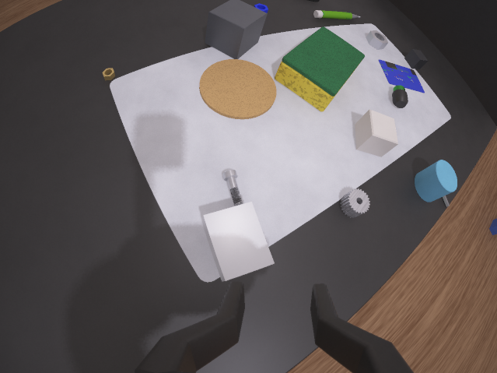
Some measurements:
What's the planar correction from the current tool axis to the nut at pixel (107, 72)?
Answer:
Left: 19.3 cm / up: 15.5 cm
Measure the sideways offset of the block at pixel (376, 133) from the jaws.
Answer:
Right: 10.1 cm
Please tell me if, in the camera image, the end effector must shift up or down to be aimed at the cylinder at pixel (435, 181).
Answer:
Up
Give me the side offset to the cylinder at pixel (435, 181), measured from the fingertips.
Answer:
Right: 18.1 cm
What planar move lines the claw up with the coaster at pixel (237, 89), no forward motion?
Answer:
Left: 4.6 cm / up: 12.5 cm
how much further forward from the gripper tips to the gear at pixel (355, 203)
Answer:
12.5 cm
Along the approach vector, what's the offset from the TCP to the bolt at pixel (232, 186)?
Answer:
10.6 cm
